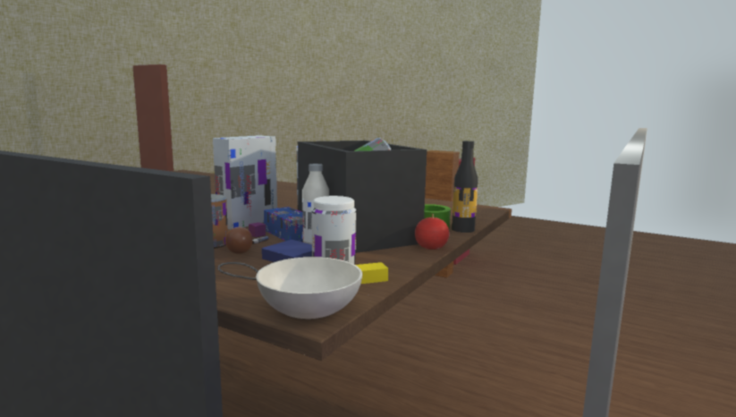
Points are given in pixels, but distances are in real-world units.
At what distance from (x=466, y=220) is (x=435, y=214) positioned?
7.8cm

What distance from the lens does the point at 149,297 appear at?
478 millimetres

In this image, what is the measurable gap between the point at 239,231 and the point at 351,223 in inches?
9.93

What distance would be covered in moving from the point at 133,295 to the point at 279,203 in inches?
41.68

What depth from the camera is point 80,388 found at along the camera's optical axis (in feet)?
1.910

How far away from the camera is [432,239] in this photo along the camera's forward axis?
1036 mm

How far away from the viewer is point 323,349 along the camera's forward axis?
0.652m

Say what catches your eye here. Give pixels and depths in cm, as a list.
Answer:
- box (246, 177): 122.1 cm
- ball (239, 240): 99.0 cm
- bottle (465, 191): 119.9 cm

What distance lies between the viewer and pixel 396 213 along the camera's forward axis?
1066 millimetres

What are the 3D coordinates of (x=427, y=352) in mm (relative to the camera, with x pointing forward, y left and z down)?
(2325, -287, 700)

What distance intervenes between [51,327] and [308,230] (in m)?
0.537

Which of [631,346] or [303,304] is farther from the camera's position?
[631,346]

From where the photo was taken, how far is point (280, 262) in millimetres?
789

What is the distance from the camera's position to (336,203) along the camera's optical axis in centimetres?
89.4

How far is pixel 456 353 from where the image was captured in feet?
7.616

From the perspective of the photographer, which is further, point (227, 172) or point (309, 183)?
point (227, 172)

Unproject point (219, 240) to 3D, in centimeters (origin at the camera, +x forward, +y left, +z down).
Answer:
(105.2, 32.7, 7.0)

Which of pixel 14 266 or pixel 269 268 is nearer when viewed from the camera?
pixel 14 266
